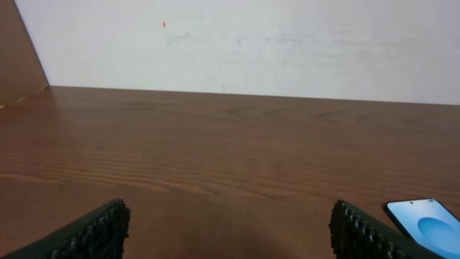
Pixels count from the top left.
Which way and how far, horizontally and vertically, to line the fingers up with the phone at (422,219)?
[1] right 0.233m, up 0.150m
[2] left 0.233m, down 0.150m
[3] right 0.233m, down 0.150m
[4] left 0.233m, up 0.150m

3

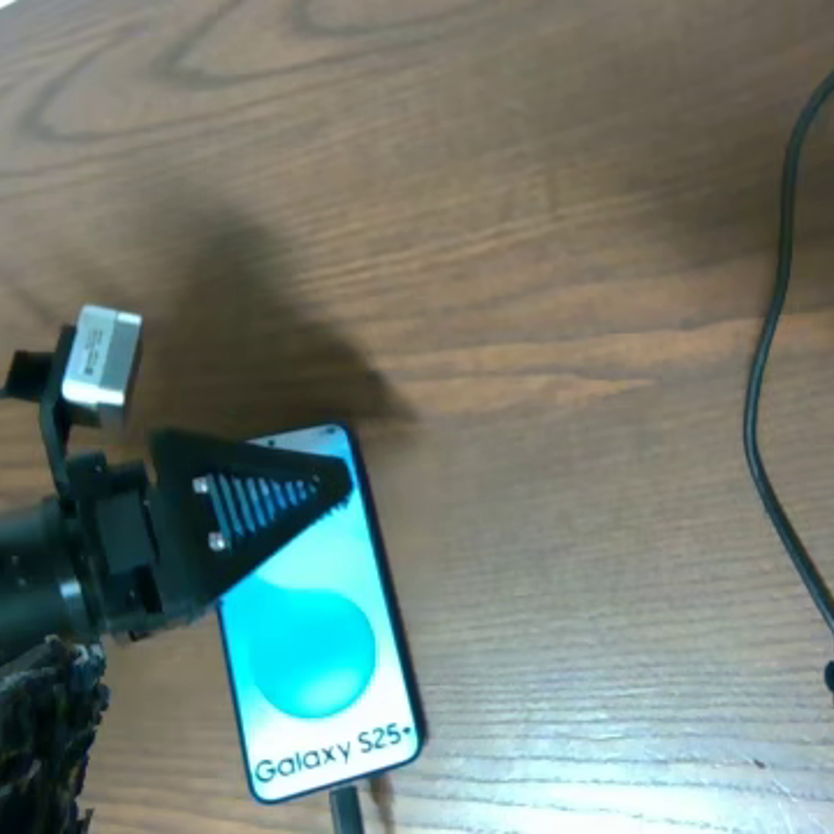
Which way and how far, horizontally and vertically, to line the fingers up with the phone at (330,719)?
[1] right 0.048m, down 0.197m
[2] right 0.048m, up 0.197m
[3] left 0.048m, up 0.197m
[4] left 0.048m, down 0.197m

4

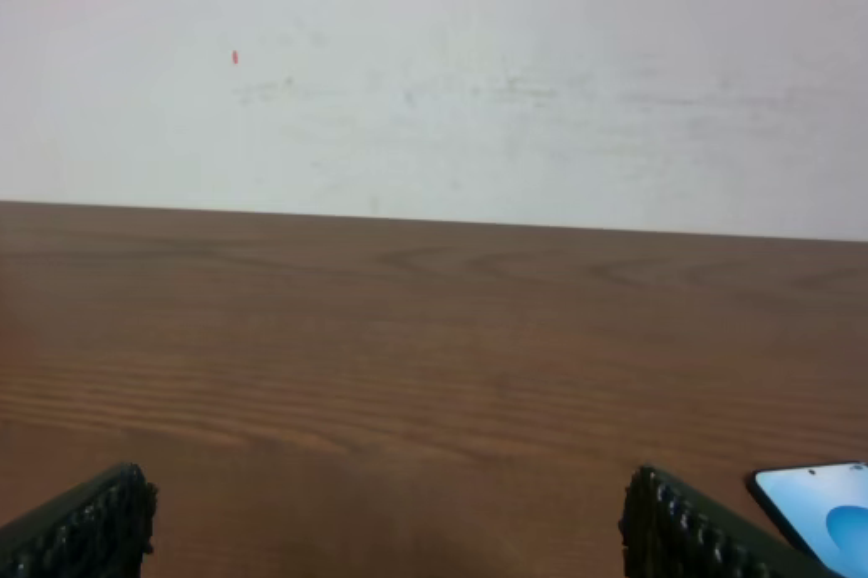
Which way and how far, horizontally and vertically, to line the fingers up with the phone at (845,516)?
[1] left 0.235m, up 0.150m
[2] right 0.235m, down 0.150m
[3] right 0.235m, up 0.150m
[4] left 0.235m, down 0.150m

2

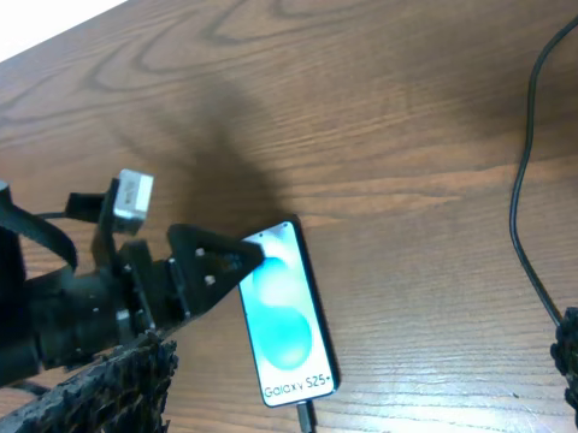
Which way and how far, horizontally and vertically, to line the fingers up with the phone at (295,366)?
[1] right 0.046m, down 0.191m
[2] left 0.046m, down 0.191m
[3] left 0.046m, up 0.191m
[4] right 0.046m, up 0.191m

2

